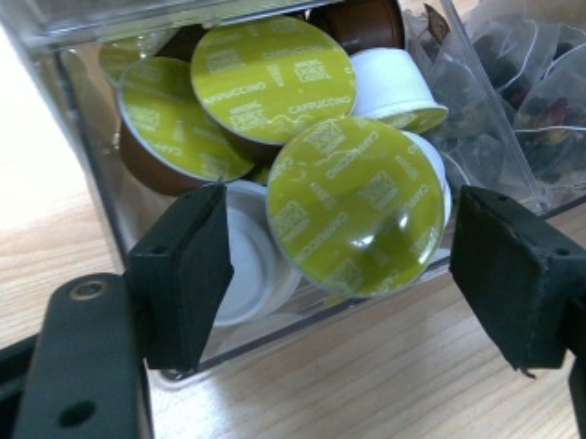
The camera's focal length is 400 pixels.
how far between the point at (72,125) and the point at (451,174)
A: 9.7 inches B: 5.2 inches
B
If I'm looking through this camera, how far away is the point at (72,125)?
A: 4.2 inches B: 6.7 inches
A
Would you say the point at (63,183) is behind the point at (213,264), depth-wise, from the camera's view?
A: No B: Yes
B
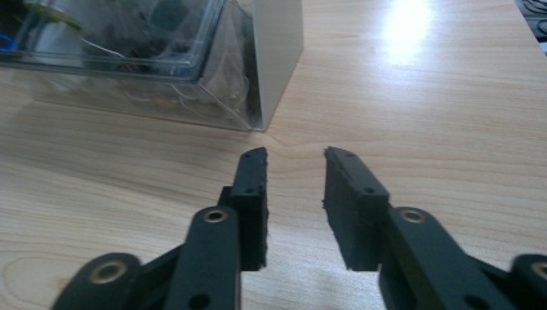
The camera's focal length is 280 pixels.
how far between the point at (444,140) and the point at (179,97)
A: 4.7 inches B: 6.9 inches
B
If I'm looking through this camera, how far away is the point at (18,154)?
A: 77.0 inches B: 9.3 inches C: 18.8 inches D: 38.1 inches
B
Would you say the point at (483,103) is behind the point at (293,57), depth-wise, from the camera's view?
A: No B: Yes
A
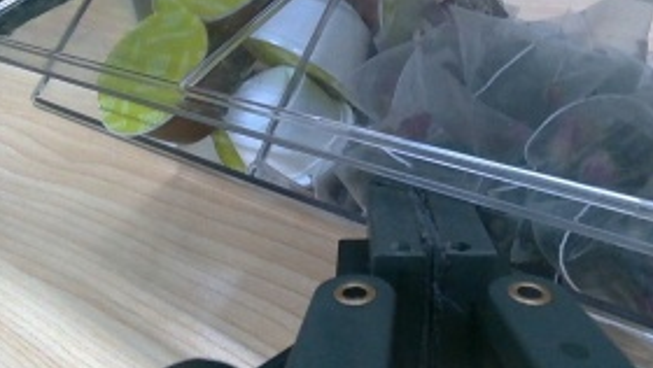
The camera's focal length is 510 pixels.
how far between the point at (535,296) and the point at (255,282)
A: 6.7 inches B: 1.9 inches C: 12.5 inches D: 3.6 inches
A
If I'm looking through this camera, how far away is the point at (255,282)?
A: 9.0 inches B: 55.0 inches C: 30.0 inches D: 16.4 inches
A
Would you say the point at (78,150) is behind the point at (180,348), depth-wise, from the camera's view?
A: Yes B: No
A
